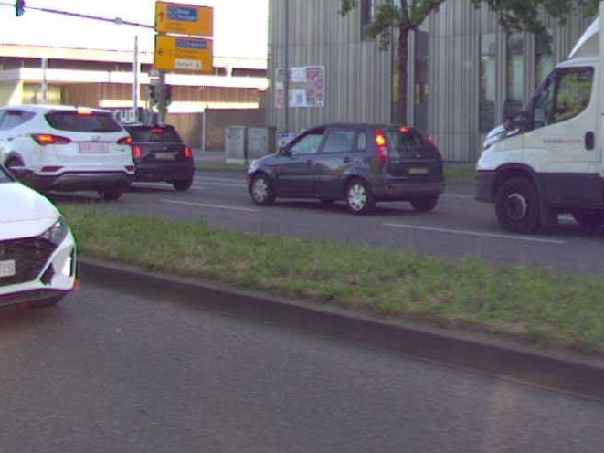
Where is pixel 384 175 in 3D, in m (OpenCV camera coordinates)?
(1.28, -0.75, 14.08)

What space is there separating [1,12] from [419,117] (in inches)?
602

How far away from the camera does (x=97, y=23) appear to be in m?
34.4

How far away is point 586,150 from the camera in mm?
10686

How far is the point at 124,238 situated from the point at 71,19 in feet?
83.4

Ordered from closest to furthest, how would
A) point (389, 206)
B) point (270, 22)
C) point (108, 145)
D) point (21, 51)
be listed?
point (389, 206)
point (108, 145)
point (270, 22)
point (21, 51)

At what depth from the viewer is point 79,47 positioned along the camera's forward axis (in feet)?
245

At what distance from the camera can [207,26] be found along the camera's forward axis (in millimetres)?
36733

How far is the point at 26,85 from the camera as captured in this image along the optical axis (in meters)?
63.4

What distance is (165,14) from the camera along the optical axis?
117 ft

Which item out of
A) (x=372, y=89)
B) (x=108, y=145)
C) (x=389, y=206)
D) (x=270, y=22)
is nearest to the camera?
(x=389, y=206)

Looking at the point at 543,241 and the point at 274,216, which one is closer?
the point at 543,241

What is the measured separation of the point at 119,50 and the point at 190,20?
41703mm

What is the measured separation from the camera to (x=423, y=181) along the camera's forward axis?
47.3 feet

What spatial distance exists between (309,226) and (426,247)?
316cm

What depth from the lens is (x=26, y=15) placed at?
3274 cm

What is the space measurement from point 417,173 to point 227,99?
59952 millimetres

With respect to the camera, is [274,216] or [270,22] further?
[270,22]

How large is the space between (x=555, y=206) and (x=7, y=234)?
20.6 feet

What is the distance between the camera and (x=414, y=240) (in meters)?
11.3

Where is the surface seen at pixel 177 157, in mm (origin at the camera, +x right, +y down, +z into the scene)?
(-2581, -1475, 20259)

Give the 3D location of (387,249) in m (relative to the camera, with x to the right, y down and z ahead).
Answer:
(0.98, 0.26, 10.32)

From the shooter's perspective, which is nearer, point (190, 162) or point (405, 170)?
point (405, 170)
